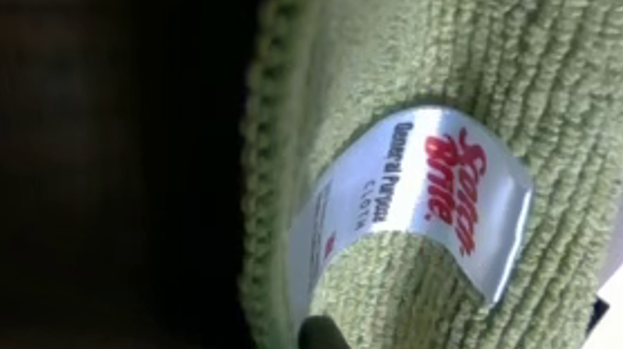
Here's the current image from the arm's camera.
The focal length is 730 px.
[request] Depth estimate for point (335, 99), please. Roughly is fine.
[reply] The depth is 9 cm.
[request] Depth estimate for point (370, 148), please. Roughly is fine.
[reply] The depth is 11 cm.
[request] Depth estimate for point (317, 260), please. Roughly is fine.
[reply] The depth is 11 cm.
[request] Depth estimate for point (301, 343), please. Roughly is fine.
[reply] The depth is 9 cm.
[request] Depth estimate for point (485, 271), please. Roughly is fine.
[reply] The depth is 12 cm.
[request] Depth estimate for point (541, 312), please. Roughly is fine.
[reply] The depth is 12 cm.
